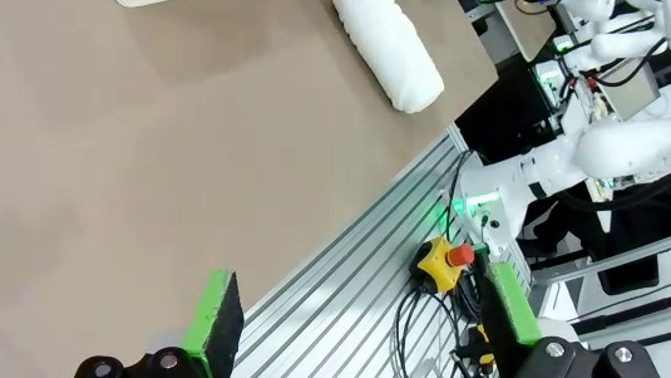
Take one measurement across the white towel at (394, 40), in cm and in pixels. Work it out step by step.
Physical size ≈ 8.8 cm
Endpoints: (364, 61), (414, 28)
Apparent size = sqrt((414 - 364)^2 + (61 - 28)^2) = 60 px
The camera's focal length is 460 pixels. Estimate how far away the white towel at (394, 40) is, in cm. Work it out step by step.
Distance from the camera = focal length * physical size / apparent size = 460 * 8.8 / 60 = 67.5 cm
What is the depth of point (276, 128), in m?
0.498
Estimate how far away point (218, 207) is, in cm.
40.9
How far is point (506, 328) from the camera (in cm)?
11.1
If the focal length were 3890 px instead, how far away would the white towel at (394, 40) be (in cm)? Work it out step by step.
Distance from the camera = focal length * physical size / apparent size = 3890 * 8.8 / 60 = 570.5 cm
